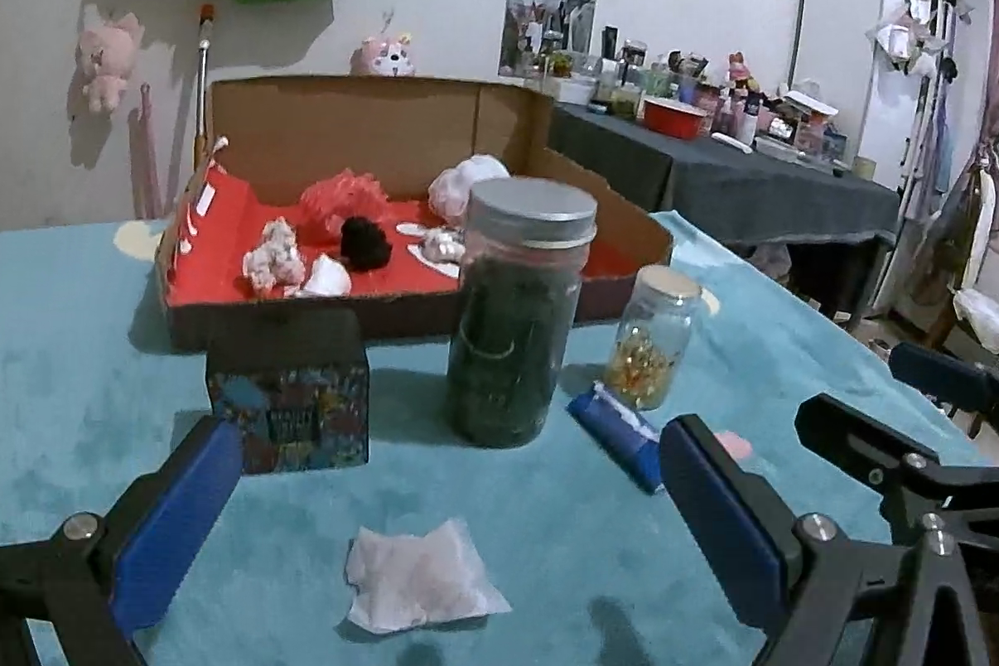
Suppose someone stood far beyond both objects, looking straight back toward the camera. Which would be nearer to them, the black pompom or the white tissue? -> the black pompom
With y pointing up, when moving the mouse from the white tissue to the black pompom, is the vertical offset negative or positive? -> positive
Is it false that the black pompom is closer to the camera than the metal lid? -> yes
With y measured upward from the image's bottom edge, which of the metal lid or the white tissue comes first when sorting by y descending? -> the metal lid
